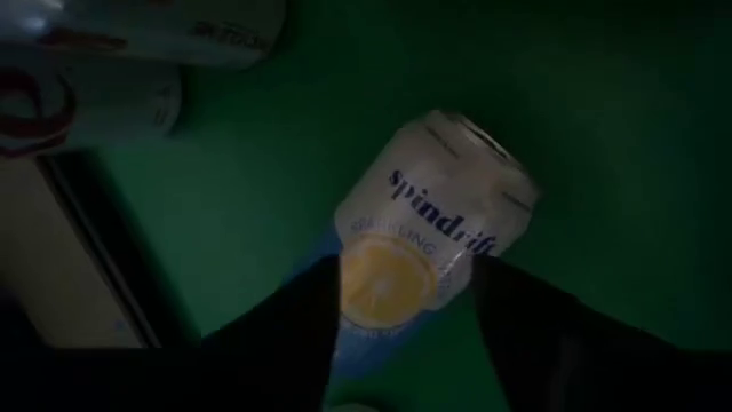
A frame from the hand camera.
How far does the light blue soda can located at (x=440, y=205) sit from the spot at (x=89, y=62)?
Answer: 6.3 inches
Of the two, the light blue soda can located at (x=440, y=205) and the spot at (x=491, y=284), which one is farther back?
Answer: the light blue soda can located at (x=440, y=205)
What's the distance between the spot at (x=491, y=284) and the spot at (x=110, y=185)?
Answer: 11.0 inches
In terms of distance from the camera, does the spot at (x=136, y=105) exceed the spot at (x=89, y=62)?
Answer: yes
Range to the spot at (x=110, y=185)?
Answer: 10.4 inches
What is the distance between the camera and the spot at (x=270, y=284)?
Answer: 9.7 inches
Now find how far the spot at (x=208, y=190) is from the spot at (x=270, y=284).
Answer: 2.9 inches
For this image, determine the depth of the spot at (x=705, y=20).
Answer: 5.8 inches
